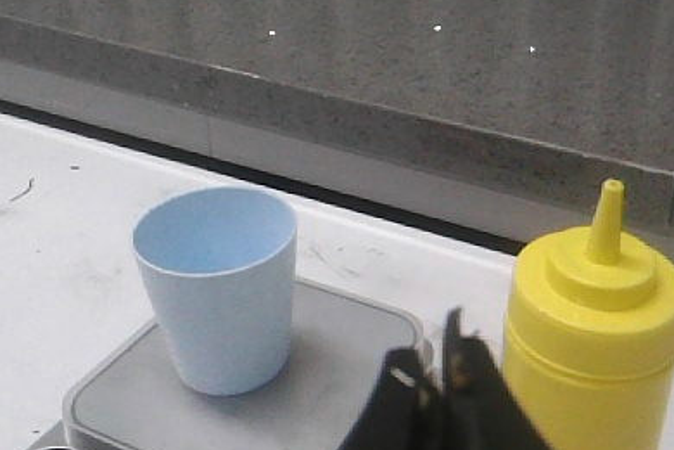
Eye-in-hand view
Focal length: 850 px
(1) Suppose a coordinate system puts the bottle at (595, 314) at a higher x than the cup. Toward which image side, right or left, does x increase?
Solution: Right.
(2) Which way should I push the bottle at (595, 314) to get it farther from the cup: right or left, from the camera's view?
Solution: Right.
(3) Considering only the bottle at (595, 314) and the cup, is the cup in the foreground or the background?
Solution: The background.
